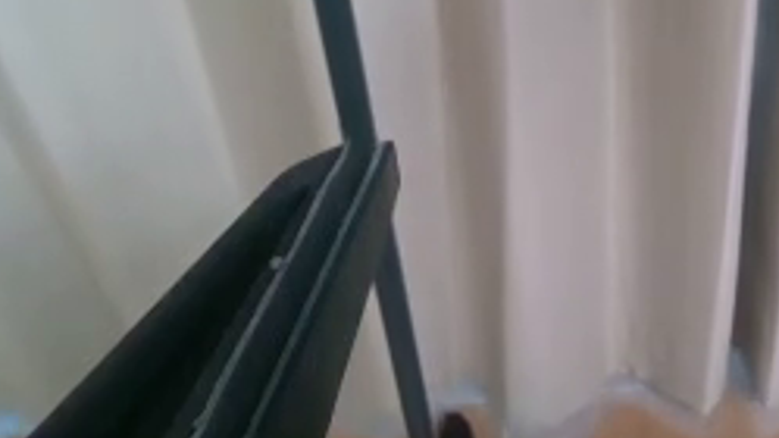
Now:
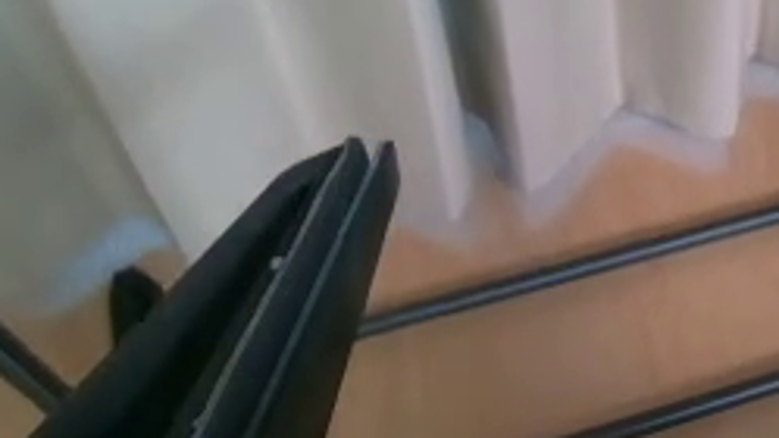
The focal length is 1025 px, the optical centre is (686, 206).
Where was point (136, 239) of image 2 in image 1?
[464, 392]
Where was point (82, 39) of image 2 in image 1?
[509, 234]
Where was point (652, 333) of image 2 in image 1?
out of view
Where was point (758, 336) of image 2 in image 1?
out of view
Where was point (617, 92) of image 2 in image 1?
out of view
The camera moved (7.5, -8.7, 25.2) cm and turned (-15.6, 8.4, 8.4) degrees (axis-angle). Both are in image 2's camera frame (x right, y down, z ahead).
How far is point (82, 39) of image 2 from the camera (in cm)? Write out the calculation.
In image 1: (509, 234)
Lens distortion: small
Without the rotation = (509, 234) rotated by (15.6, -8.4, -8.4) degrees = (327, -15)
Parallax in x = 327 - 82 = 245 px
Pixels from centre = 327 - 686 = -359 px
Depth = (focal length * move right - pixels from centre * move ahead) / parallax = (1025 * 7.5 - (-359) * 25.2) / 245 = (7687.5 - (-9046.8)) / 245 = 16734.3 / 245 = 68.3 cm
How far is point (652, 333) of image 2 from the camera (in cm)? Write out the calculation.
In image 1: out of view, so can't triangulate
Depth: about 94.3 cm
